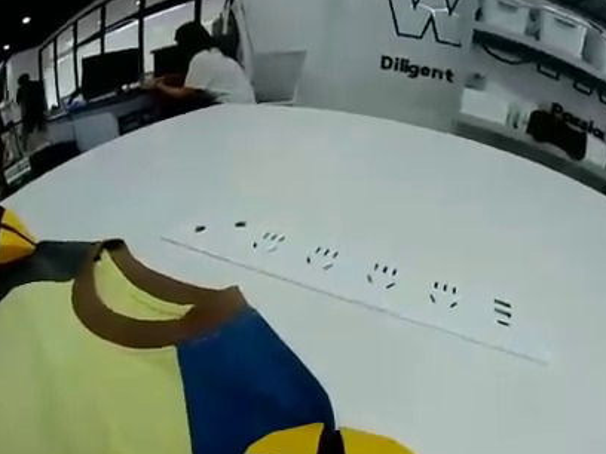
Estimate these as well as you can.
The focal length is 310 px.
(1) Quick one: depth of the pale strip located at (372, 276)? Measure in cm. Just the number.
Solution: 19.7
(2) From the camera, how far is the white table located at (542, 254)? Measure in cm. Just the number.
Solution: 23.4
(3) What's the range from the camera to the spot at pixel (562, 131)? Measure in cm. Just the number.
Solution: 121.4
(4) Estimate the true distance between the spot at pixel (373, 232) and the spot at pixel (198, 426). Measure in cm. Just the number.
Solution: 19.1
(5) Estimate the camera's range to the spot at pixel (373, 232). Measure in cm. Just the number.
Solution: 24.7
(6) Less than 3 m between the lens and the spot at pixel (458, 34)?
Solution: Yes.
